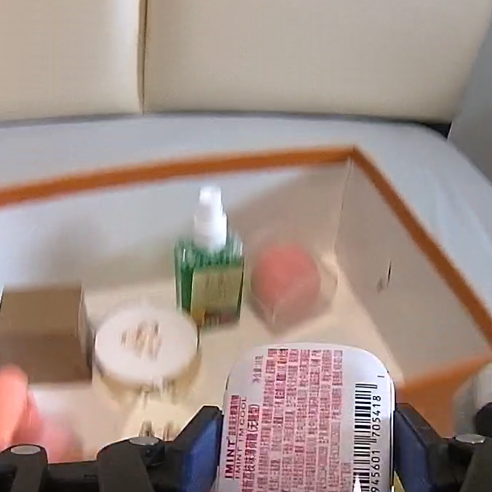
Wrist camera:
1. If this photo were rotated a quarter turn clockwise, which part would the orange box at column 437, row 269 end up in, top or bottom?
Bottom
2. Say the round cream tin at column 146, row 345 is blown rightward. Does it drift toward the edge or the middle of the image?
The middle
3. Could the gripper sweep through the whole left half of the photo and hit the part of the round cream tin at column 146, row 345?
Yes
